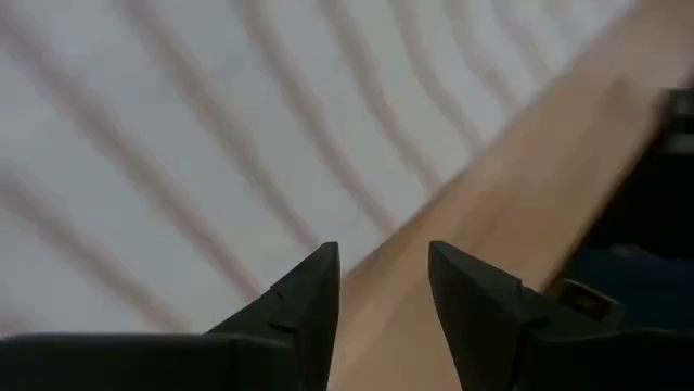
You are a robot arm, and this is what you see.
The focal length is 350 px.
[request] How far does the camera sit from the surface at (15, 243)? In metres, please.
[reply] Approximately 0.111 metres.
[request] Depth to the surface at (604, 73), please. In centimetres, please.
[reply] Its depth is about 26.0 centimetres.
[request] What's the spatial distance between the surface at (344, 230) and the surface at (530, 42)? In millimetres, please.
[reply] roughly 160 millimetres
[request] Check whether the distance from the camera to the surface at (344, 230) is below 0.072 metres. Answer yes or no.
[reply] No.
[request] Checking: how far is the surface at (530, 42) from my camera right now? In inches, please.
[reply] Somewhere near 8.2 inches.
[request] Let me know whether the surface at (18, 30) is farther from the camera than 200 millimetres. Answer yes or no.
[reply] No.
